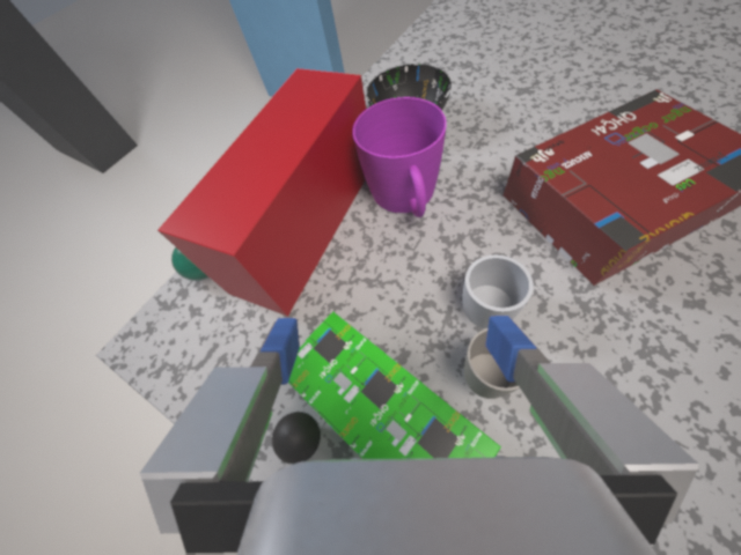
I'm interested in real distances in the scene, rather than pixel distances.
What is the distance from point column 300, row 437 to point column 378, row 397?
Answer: 72 mm
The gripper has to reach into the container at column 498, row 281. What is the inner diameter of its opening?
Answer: 49 mm
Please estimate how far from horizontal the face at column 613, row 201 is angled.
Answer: 0°
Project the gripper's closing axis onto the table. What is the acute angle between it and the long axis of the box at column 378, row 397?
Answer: 42°
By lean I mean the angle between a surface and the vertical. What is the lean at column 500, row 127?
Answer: 90°
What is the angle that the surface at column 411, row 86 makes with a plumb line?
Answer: 30°
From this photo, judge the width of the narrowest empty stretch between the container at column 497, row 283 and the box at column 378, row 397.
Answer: 83 mm
